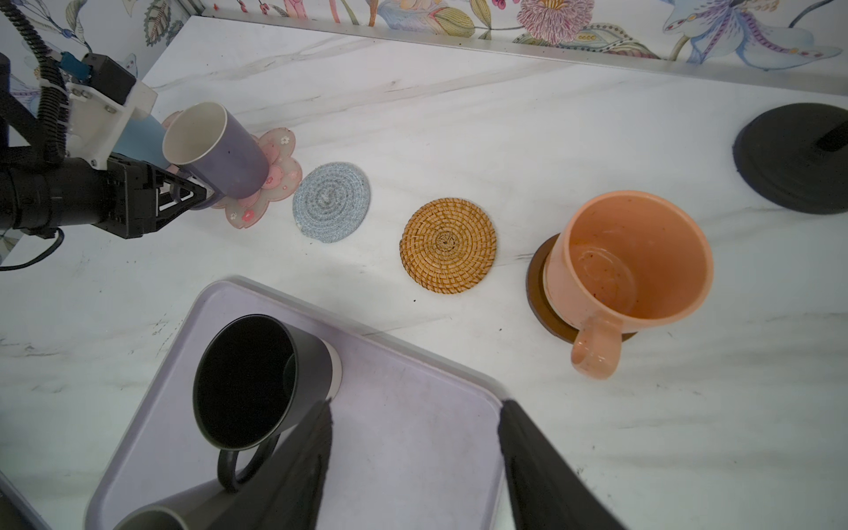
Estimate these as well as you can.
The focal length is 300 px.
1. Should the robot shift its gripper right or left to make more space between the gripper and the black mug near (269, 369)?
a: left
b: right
b
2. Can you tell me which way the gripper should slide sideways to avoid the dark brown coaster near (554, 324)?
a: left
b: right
a
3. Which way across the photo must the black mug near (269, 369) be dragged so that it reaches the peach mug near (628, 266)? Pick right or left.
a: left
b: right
b
